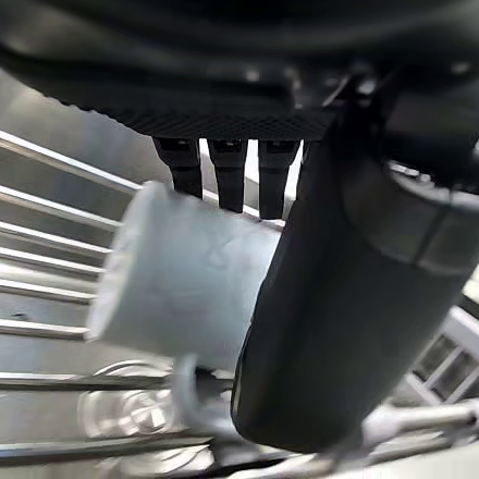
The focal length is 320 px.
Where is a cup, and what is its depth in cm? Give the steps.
Position in the image: (182, 283)
Endpoints: (156, 353), (207, 203)
Span in pixels = √((207 - 156)² + (353 - 203)²) = 158 px
Real span ≈ 5.5 cm
Distance = focal length · real span / span in pixels = 320 · 5.5 / 158 = 11.1 cm
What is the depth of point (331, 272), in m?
0.050
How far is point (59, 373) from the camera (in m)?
0.136
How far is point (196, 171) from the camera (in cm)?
13.7
